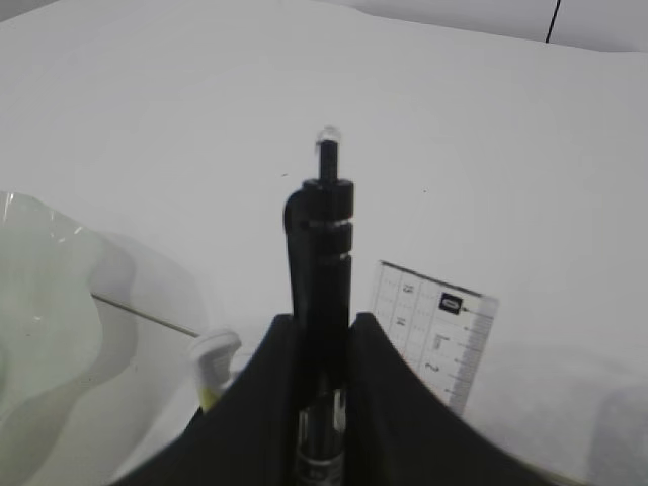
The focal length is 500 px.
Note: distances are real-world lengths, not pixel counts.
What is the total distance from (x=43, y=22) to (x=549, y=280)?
2.365 feet

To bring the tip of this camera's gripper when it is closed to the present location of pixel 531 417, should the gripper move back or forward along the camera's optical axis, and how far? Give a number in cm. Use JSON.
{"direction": "forward", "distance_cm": 13.7}

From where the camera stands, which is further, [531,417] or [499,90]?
[499,90]

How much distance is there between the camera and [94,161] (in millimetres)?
434

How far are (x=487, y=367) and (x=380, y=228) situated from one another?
5.06 inches

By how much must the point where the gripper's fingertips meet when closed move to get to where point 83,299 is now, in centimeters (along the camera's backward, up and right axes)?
(-13.2, -1.3, -12.1)

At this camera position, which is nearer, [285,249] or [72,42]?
[285,249]

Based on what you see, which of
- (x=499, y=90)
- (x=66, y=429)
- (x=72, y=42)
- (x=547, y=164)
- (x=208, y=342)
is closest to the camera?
(x=208, y=342)

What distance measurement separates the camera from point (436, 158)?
44.1 cm

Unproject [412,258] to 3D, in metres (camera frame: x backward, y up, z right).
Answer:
(-0.345, -0.024, 0.060)

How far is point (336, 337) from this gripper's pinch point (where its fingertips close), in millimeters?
9

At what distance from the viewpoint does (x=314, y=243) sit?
10.6cm

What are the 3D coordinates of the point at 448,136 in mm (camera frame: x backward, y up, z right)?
(-469, 83, 115)

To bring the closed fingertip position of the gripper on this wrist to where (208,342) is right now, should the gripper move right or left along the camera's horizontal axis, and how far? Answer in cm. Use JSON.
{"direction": "left", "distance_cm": 3.2}

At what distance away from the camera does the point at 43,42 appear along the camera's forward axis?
63.8cm

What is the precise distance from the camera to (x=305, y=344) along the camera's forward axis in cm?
11.3

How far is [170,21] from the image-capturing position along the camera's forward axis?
693mm

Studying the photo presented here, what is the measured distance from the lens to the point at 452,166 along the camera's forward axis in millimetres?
431

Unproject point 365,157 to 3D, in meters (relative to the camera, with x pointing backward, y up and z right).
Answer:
(-0.442, 0.059, 0.035)

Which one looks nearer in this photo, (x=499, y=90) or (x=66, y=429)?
(x=66, y=429)

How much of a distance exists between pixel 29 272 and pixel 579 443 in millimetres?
319

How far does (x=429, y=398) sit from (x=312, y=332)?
37 mm

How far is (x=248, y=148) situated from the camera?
45.2 cm

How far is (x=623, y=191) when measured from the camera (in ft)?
1.33

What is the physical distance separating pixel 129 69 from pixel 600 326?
53.7 cm

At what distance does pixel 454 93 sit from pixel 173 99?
0.30 meters

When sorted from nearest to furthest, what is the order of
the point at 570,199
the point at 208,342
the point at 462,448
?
the point at 462,448, the point at 208,342, the point at 570,199
